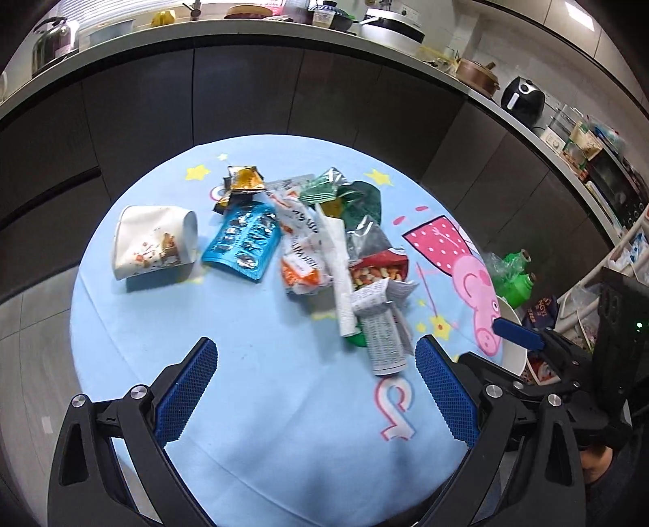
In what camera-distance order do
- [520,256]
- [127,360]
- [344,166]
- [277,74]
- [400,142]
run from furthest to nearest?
[400,142] → [520,256] → [277,74] → [344,166] → [127,360]

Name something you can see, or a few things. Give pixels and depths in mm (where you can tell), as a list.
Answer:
- green bag (361, 199)
- blue blister wrapper (242, 242): 244 mm
- cluttered counter (242, 37)
- gold wrapper (242, 180): 273 mm
- tipped paper cup (153, 242): 193 mm

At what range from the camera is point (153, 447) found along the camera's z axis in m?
0.04

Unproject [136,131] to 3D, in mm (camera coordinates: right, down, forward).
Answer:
(-542, -421, 507)

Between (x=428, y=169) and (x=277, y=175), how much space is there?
57.11 inches

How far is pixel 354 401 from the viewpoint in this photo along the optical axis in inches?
7.56

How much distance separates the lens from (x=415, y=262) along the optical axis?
0.30 meters

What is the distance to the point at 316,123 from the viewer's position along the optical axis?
828 mm

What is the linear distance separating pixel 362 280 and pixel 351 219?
0.252ft

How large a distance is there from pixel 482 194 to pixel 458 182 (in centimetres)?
17.4

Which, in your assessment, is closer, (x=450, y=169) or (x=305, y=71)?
(x=305, y=71)

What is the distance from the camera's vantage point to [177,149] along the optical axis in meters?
0.65

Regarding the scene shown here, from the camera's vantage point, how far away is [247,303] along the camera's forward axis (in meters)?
0.22

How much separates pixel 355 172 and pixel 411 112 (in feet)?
3.01

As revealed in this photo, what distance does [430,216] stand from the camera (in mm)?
367

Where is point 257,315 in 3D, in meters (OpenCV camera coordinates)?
(-0.055, 0.039, 0.219)

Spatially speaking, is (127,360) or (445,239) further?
(445,239)

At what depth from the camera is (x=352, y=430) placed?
17.6 centimetres
